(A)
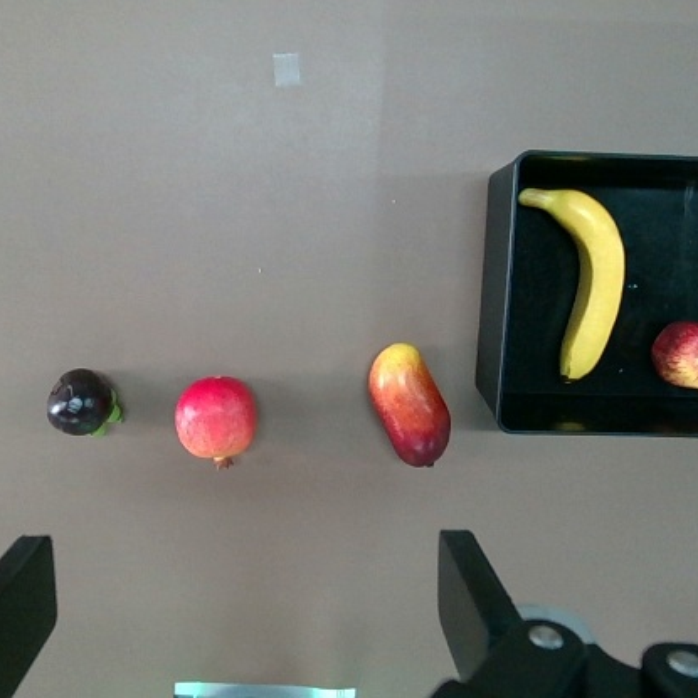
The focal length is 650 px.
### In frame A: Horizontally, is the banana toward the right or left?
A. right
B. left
A

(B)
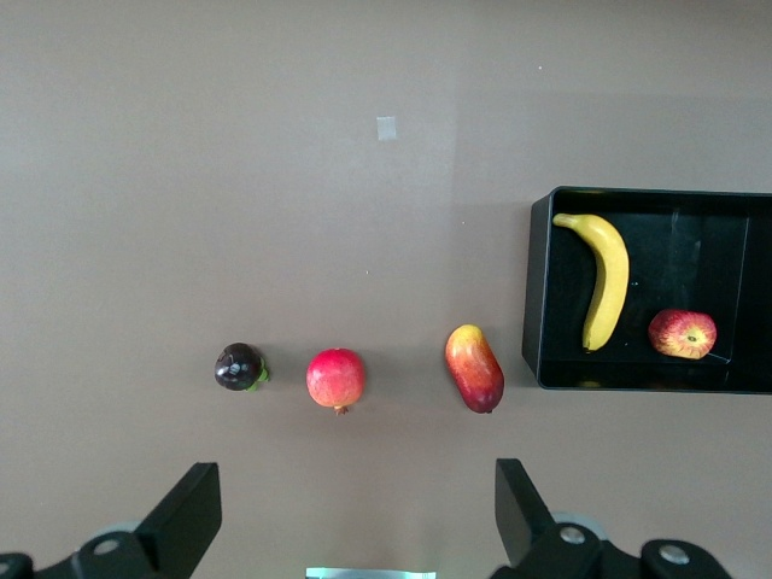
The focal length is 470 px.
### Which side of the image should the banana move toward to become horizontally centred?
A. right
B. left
B

